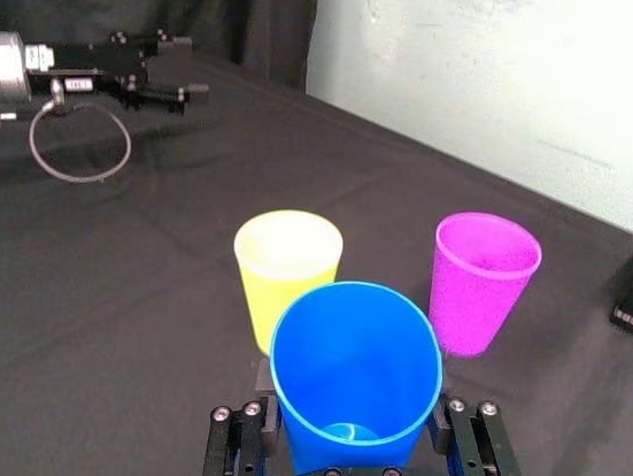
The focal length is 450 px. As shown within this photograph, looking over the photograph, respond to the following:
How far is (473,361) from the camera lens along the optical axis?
1.009 feet

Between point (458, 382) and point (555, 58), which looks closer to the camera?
point (458, 382)

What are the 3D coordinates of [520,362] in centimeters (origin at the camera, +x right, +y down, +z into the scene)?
(14.0, 8.6, 30.9)

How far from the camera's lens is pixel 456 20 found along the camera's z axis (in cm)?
76.4

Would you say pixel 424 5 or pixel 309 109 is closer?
pixel 309 109

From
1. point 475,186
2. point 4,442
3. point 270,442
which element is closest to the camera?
point 270,442

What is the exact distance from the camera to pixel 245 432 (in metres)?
0.150

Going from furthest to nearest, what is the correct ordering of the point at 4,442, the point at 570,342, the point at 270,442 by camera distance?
the point at 570,342, the point at 4,442, the point at 270,442

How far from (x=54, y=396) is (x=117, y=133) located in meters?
0.382

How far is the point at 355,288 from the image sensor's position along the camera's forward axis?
0.176m

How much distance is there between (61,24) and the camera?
771 mm

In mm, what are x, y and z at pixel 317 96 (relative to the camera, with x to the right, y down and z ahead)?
(3, -346, 1095)

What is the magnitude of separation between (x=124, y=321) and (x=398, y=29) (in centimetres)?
76.6

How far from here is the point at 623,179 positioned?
0.657 m

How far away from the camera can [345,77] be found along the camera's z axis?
1008 millimetres

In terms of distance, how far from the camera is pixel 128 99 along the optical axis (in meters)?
0.404

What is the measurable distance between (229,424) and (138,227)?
303 mm

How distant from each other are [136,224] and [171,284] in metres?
0.094

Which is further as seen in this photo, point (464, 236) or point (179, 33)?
point (179, 33)

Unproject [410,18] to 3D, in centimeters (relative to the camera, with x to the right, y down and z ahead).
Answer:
(17.5, -40.8, 83.0)

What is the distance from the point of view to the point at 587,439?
10.45 inches

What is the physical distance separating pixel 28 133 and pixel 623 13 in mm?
783

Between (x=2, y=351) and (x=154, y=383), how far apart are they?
4.19 inches
